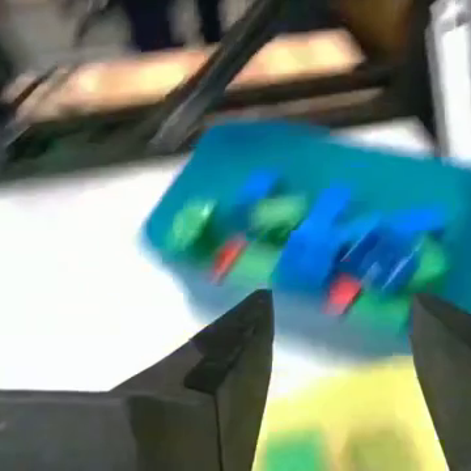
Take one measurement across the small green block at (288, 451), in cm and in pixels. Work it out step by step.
Physical size ~ 2.8 cm
Edges: (264, 451), (323, 451)
Apparent size = 323 - 264 = 59 px
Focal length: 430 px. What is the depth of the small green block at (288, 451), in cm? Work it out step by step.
Distance = focal length * physical size / apparent size = 430 * 2.8 / 59 = 20.4 cm
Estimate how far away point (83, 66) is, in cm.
45.5
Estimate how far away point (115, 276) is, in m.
0.292
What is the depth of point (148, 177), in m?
0.351
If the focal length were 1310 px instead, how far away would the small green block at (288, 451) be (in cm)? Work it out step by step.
Distance = focal length * physical size / apparent size = 1310 * 2.8 / 59 = 62.2 cm
